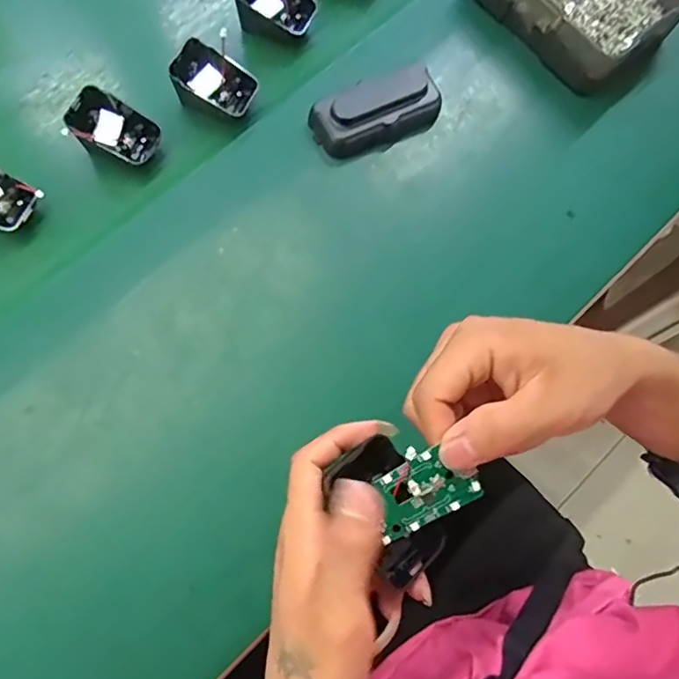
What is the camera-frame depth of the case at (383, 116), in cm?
45.5
